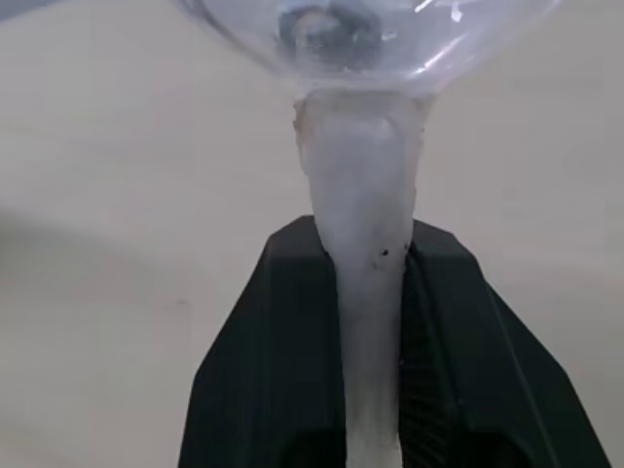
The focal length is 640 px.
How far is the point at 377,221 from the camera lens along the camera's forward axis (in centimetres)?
7.4

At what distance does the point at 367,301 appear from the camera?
0.262 ft

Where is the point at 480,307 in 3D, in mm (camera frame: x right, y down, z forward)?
(19, 8, 73)

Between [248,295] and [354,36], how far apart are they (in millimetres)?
34

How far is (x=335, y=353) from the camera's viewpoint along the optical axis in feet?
0.222

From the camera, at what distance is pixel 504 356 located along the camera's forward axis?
6.8 cm

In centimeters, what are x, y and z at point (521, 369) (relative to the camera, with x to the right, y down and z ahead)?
(2.1, 1.4, 6.7)

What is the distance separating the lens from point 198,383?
0.216 ft

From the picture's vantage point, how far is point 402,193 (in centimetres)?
7.3

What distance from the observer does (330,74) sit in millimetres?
76

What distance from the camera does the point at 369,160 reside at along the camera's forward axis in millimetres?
68

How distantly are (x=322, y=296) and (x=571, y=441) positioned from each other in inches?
1.12

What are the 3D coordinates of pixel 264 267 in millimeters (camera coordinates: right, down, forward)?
(-6, 4, 77)

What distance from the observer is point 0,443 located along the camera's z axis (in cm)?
18.0
